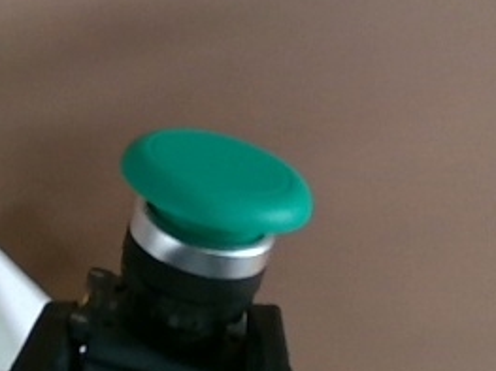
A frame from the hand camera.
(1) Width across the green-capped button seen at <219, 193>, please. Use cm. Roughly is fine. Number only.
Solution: 4
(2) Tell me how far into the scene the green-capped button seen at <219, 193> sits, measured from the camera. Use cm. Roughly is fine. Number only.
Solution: 14
